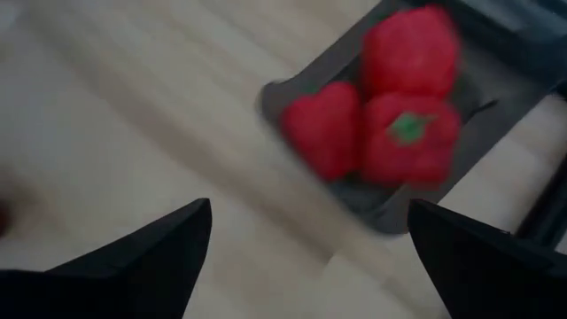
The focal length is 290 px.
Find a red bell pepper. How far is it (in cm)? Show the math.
Location: (410, 45)
Edges: (362, 50), (457, 52)
Apparent span = √((457 - 362)² + (52 - 50)²) = 95 px
True span ≈ 6.8 cm
Depth = focal length · true span / apparent span = 290 · 6.8 / 95 = 20.8 cm
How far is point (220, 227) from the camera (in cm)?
26.7
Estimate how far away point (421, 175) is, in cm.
19.7
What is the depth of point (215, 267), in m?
0.261
